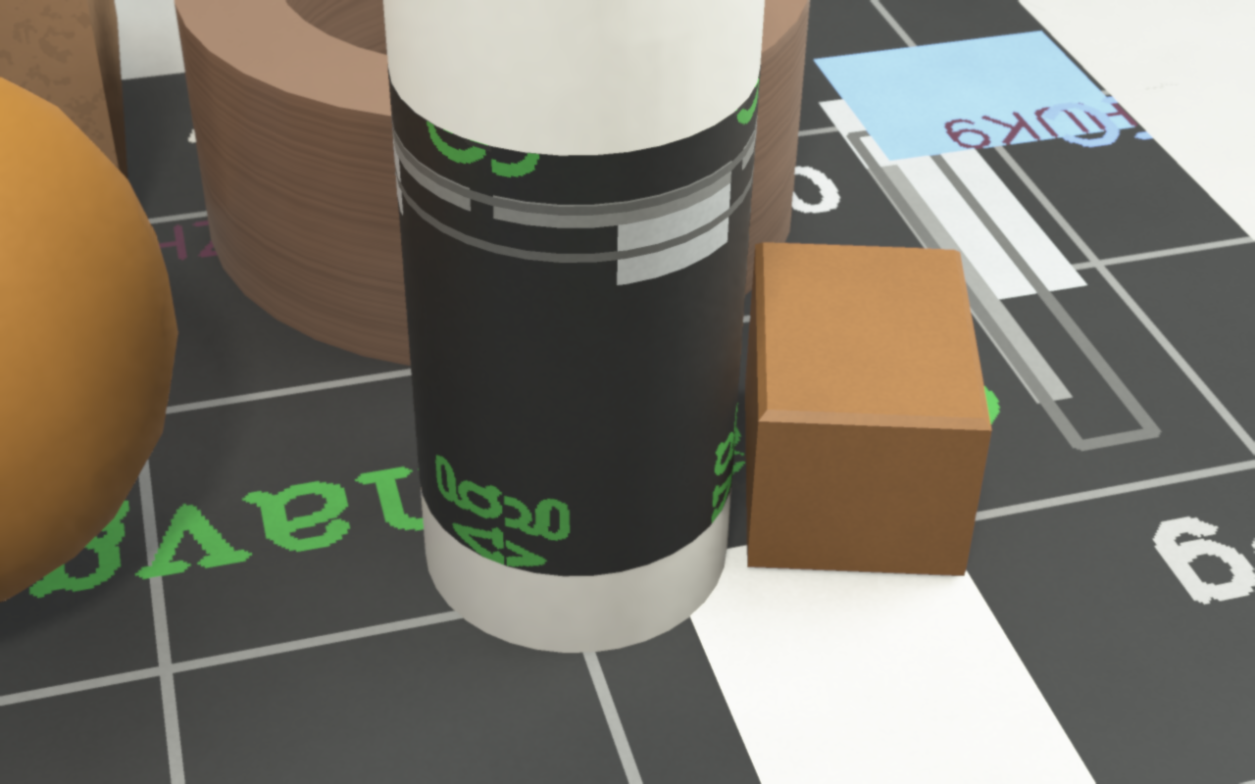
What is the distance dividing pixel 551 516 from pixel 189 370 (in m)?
0.093

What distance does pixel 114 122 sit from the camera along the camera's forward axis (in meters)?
0.326

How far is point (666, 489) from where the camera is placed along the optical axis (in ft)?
0.778

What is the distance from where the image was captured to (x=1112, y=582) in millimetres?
264

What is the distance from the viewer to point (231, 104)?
0.289 m

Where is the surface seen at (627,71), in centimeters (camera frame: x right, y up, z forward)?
(0.0, 3.5, 19.5)

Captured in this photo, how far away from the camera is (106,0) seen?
360mm

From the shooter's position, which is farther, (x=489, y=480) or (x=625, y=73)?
(x=489, y=480)

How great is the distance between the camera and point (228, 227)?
31.2 cm

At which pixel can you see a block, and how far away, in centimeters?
(862, 411), 24.7 centimeters

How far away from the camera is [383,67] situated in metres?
0.284

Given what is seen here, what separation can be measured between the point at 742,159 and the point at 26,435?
94mm

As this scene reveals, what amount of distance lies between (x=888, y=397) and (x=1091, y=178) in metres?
0.124

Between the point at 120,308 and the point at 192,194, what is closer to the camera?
the point at 120,308

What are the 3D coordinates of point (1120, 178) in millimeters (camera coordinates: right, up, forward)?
(97, 42, 352)

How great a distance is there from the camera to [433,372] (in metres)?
0.231

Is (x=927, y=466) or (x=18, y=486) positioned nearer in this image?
(x=18, y=486)

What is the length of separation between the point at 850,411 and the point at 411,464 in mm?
75
